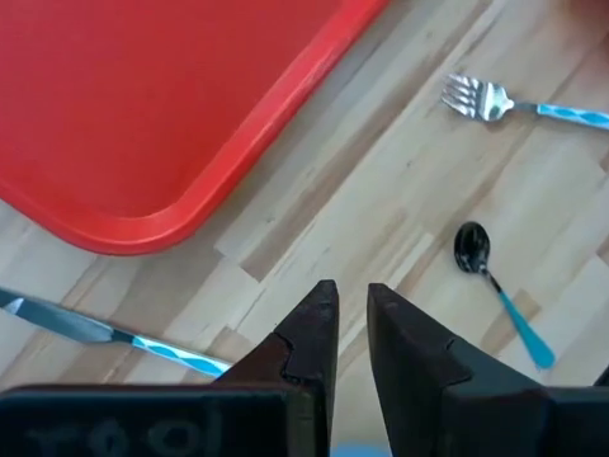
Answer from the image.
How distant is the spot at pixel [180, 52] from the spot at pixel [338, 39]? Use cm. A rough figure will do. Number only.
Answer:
11
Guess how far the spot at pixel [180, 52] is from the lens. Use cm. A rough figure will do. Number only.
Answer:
27
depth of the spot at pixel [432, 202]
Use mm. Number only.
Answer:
325
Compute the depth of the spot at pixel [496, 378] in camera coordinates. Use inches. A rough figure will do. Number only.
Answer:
2
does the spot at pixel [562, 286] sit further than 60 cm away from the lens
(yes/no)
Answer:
No
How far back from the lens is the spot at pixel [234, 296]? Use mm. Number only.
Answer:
306
